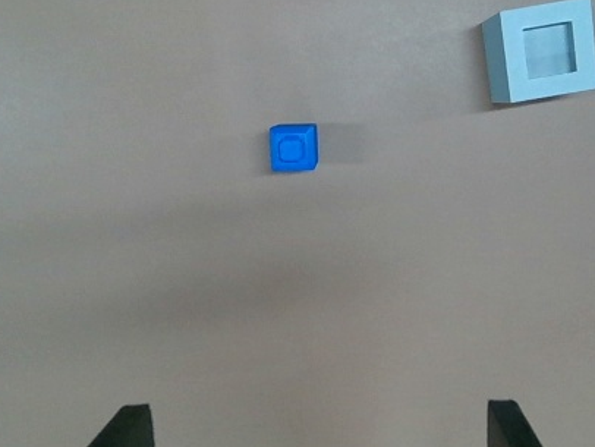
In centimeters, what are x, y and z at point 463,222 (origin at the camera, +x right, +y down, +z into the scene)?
(19.7, -0.2, 65.4)

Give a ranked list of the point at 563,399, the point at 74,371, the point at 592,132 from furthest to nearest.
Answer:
the point at 74,371, the point at 563,399, the point at 592,132

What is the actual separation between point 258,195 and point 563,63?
0.363m

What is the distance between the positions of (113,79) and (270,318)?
0.331m

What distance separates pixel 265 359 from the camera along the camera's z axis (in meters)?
0.712

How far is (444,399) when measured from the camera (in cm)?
70.2

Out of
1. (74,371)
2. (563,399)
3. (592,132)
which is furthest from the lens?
(74,371)

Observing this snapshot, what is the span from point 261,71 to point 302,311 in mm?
288

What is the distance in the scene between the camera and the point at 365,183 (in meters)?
0.655

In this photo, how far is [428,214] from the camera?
656 mm

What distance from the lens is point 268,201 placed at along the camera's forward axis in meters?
0.670

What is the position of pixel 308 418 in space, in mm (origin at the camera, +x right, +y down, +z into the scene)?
(15, 246, 724)

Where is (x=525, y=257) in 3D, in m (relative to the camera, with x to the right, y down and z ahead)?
(0.274, 0.041, 0.655)

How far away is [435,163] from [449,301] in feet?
0.556

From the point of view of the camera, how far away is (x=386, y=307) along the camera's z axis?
0.684m

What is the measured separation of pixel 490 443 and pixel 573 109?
58.0 centimetres

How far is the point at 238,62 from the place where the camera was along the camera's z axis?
0.640 meters

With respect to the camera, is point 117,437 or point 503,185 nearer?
point 117,437

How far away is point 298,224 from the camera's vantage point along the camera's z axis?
67.3 cm

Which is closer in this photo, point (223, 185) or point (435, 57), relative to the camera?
point (435, 57)

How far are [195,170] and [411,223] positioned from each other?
10.19 inches

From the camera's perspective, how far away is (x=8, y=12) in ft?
2.138

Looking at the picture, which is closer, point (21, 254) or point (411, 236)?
point (411, 236)
